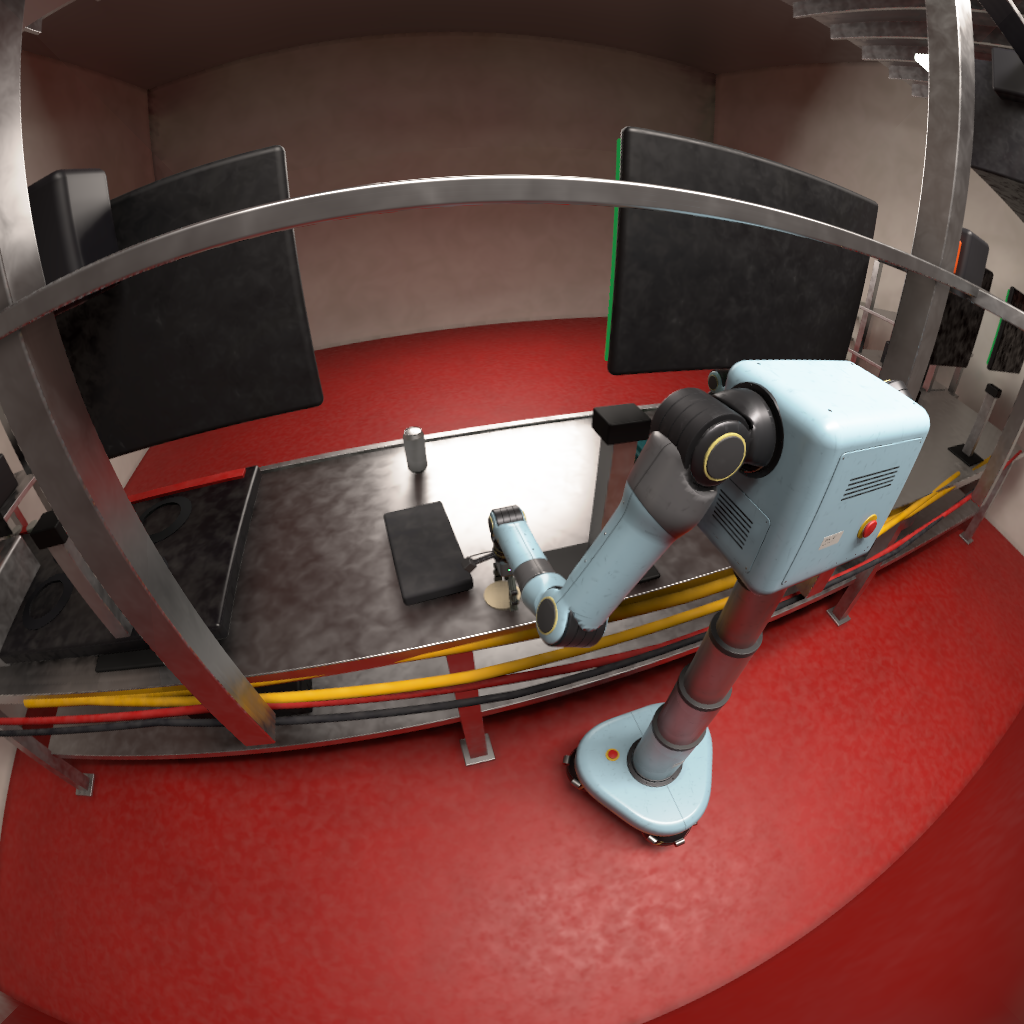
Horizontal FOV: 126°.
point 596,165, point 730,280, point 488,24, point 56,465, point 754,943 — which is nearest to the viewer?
point 56,465

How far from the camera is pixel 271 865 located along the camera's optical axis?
121.4 centimetres

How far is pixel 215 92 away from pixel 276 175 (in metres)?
5.602

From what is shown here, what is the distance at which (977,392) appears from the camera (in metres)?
2.547

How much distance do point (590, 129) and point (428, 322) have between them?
334.7 cm

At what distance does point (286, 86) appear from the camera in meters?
3.172

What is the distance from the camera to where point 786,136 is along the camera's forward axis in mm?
3560

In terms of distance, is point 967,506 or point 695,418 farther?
point 967,506

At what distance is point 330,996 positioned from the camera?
0.850 m

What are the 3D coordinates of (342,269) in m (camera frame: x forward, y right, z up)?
(4.820, -2.038, 2.915)

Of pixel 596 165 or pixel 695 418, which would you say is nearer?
pixel 695 418

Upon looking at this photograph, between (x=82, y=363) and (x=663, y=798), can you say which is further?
(x=663, y=798)

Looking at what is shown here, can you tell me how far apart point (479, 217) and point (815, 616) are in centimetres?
539.3

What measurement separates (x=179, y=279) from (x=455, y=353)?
4.571 m

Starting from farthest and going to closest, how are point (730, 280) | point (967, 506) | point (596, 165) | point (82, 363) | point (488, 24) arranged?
point (596, 165)
point (488, 24)
point (967, 506)
point (730, 280)
point (82, 363)

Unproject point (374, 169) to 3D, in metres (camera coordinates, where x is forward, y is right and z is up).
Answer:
(4.165, -1.575, 3.924)

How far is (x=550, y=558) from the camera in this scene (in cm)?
120.9

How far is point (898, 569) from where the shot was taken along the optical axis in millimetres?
2302

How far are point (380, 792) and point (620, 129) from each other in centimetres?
693.9

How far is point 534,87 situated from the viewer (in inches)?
154.13

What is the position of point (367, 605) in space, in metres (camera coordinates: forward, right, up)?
(1.104, -0.359, -0.233)

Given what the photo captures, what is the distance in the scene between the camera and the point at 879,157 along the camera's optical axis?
8.537ft

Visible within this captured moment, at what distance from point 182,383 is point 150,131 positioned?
5838 mm
